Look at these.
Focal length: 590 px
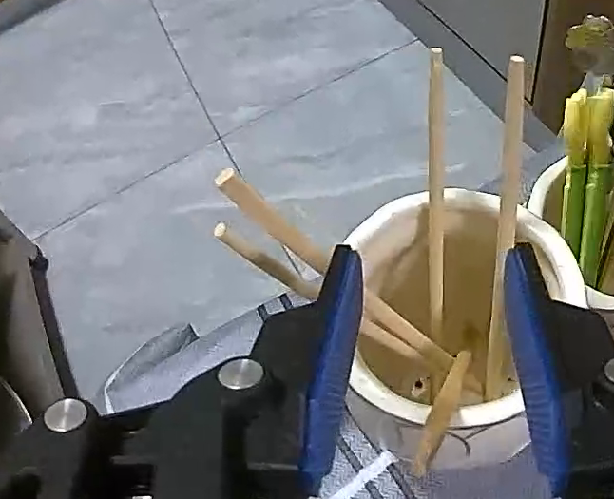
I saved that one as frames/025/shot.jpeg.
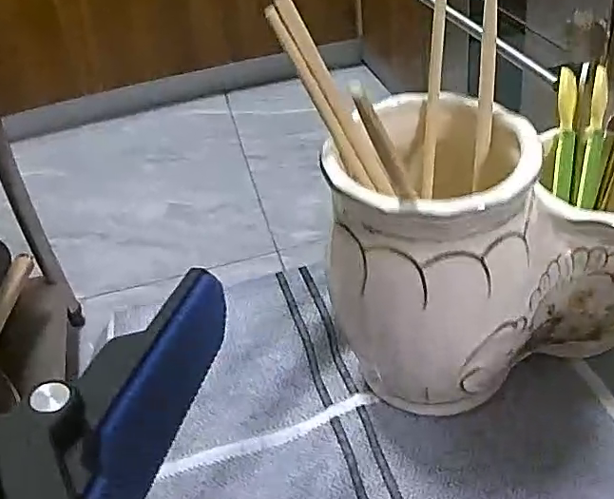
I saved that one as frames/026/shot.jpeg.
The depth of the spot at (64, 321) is 0.912 meters.
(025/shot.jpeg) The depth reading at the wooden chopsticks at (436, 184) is 0.187 meters.
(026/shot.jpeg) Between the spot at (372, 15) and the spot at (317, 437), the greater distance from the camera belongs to the spot at (372, 15).
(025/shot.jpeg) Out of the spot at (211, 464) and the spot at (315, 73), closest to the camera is the spot at (211, 464).
